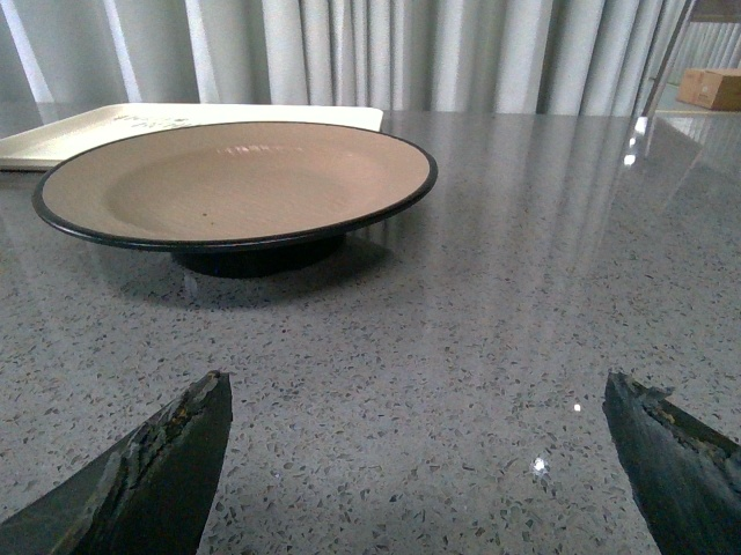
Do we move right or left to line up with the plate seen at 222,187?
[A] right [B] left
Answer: B
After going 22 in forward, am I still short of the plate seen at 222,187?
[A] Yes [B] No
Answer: B
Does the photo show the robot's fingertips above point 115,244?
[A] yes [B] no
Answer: B
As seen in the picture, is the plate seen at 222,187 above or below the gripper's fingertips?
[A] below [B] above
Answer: B
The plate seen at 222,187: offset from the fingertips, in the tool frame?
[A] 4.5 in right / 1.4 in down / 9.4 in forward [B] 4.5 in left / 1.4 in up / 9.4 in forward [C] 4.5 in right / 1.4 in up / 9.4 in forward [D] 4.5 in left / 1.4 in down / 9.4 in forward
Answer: D
